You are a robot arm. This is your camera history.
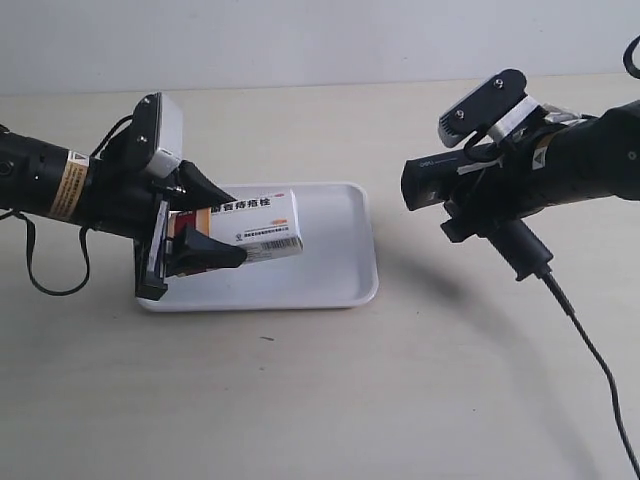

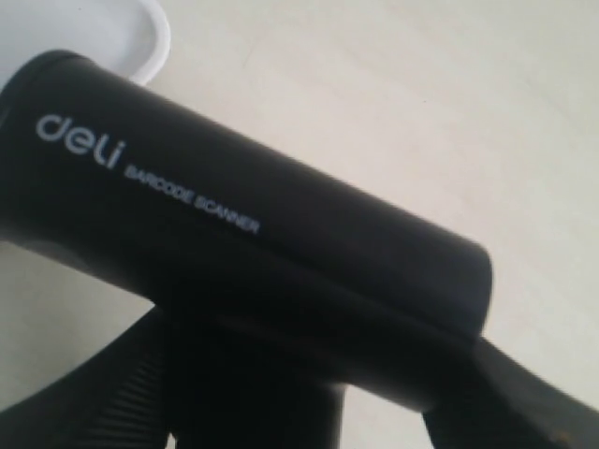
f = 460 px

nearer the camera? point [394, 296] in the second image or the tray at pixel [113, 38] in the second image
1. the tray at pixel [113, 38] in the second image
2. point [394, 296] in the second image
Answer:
2
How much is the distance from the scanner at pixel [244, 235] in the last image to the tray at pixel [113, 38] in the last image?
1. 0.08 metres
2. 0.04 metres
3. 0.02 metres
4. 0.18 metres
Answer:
4
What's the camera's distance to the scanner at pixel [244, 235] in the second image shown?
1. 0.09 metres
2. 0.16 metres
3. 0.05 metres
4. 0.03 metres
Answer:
1
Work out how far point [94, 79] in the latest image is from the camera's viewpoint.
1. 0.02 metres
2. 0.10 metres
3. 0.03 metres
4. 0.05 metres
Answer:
2
